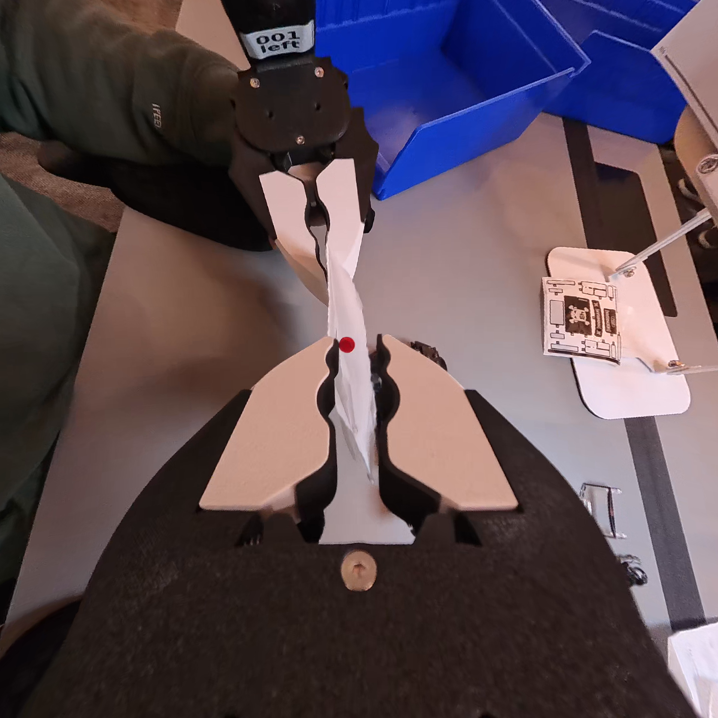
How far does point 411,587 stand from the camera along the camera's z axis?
47mm

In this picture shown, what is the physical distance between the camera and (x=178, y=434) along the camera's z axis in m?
0.251

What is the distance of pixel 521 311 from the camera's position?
365 mm

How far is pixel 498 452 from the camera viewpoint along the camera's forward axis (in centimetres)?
7.5

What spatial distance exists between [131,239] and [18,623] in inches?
11.88

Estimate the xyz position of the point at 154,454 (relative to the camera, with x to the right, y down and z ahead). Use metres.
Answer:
(-0.166, 0.077, 0.244)

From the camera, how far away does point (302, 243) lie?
198mm

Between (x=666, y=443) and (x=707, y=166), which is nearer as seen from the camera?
(x=707, y=166)

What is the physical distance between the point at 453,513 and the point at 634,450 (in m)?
0.420

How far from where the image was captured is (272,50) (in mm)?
176

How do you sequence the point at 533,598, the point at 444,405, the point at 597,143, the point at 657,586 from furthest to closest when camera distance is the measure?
the point at 597,143
the point at 657,586
the point at 444,405
the point at 533,598

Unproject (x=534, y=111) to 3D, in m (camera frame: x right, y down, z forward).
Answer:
(0.223, -0.316, 0.385)

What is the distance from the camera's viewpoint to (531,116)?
0.397 m

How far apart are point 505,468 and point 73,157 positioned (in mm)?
505

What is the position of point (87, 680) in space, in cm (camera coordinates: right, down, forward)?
(-3.5, 4.2, 3.9)

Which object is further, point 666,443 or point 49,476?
point 666,443

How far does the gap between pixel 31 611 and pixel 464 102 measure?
0.703 metres

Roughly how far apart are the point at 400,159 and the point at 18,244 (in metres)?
0.313

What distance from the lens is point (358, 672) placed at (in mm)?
39

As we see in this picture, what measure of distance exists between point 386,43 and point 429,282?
1.123 feet

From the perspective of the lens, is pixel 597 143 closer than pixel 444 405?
No

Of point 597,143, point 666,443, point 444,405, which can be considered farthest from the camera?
point 597,143

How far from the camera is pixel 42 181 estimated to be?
100.0 centimetres
